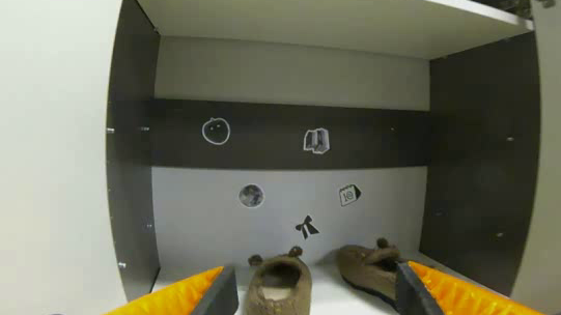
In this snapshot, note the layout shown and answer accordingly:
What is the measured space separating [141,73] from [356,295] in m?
0.49

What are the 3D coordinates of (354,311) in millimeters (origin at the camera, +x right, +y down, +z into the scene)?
(100, 260, 431)

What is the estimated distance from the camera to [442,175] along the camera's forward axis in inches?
21.46

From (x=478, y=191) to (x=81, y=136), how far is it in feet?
1.69

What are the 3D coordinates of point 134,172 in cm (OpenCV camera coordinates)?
(-19.3, 2.7, 40.9)

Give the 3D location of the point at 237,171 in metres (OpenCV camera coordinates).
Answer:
(-0.069, 0.027, 0.537)

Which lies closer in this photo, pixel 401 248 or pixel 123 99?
pixel 123 99

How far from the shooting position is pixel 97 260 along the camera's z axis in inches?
8.65

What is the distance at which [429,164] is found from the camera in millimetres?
579

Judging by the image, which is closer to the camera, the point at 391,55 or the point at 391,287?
the point at 391,287

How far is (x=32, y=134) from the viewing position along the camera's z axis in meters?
0.14

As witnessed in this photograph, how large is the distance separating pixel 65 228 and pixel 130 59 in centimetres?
25.2

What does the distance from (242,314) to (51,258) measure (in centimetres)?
34.2

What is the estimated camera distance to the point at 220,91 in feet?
1.70

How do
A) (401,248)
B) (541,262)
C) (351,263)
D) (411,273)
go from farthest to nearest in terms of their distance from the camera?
(401,248)
(351,263)
(541,262)
(411,273)

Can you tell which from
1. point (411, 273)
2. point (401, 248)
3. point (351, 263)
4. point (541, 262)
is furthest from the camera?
point (401, 248)

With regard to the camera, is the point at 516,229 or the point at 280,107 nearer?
the point at 516,229

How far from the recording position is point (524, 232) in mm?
352

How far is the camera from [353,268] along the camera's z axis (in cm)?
48.1

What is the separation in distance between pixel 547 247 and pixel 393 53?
0.44 meters

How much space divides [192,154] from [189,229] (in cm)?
14.4

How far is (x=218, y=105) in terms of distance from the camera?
1.705 feet

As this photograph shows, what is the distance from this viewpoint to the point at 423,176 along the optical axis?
0.58 metres
